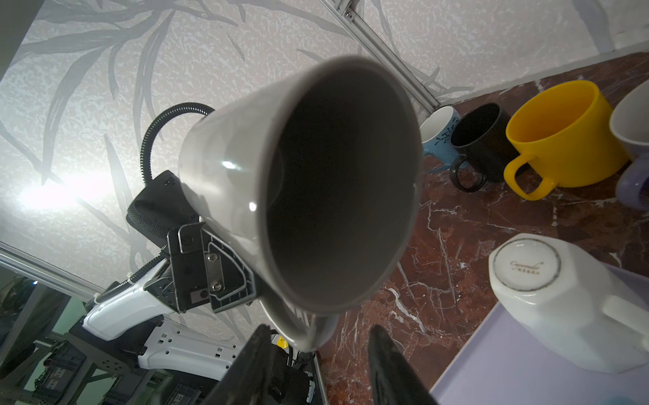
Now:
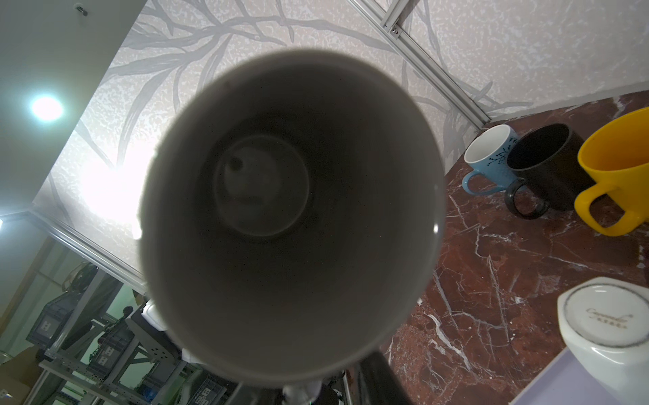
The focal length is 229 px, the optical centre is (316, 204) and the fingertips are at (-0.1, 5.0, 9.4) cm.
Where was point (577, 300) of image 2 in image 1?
[503, 256]
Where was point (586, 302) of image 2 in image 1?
[509, 256]
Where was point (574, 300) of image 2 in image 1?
[500, 256]
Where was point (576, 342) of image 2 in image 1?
[503, 292]
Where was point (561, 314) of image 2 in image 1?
[491, 269]
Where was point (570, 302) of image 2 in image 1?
[498, 258]
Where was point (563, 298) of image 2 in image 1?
[492, 255]
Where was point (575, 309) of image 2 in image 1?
[501, 264]
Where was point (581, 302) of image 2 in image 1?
[506, 257]
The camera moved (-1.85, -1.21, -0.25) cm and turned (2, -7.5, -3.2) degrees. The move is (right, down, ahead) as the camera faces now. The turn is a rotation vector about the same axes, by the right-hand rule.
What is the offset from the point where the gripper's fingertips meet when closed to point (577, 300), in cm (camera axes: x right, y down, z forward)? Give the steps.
In image 1: (503, 256)
Lens distortion: small
With the camera's turn undone = (503, 256) rotated by (-2, 7.5, 3.2) degrees = (558, 285)
Disparity in x = 558 - 577 = -19 px
Pixels from centre = 558 - 316 = 242 px
Depth = (focal length * move right - pixels from centre * move ahead) / disparity = (229 * (-1.85) - 242 * (-0.25)) / (-19) = (-423.65 - (-60.5)) / (-19) = -363.15 / (-19) = 19.1 cm
Right of the camera: about 22.0 cm
Down from the camera: about 7.6 cm
From the fingertips = (right, down, depth) - fingertips = (22.0, 7.6, 19.1) - (-0.1, 5.0, 9.4) = (22.1, 2.6, 9.7) cm
Would closing now pinch that exact spot? no
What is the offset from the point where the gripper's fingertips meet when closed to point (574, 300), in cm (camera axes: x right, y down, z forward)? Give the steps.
In image 1: (500, 256)
Lens distortion: small
With the camera's turn undone = (500, 256) rotated by (-2, 7.5, 3.2) degrees = (554, 284)
Disparity in x = 554 - 574 = -20 px
Pixels from centre = 554 - 316 = 238 px
Depth = (focal length * move right - pixels from centre * move ahead) / disparity = (229 * (-1.85) - 238 * (-0.25)) / (-20) = (-423.65 - (-59.5)) / (-20) = -364.15 / (-20) = 18.2 cm
Right of the camera: about 20.7 cm
Down from the camera: about 7.2 cm
From the fingertips = (right, down, depth) - fingertips = (20.7, 7.2, 18.2) - (-0.1, 5.0, 9.4) = (20.8, 2.2, 8.8) cm
Would closing now pinch that exact spot? no
